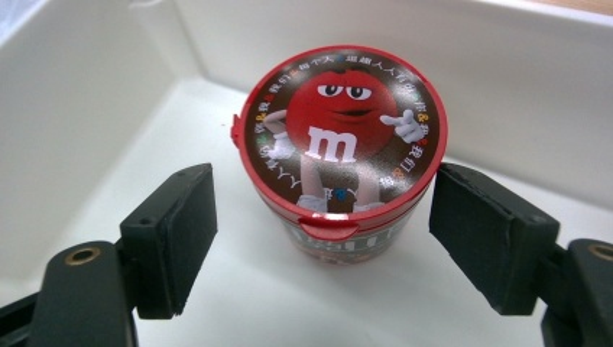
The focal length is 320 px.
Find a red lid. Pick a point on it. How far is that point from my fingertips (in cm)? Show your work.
Where the fingertips would meet: pixel (330, 191), depth ≈ 11.2 cm
Red lid: pixel (339, 129), depth ≈ 9.3 cm
Forward = object depth − fingertip depth = 9.3 − 11.2 = -1.9 cm
Right of the fingertips ≈ 0.1 cm
Down from the fingertips ≈ -1.9 cm
Total distance = √(forward² + right² + down²) = √((-1.9)² + 0.1² + (-1.9)²) = 2.7 cm
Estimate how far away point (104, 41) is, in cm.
15.9
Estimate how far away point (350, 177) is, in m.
0.09
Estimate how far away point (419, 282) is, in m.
0.14
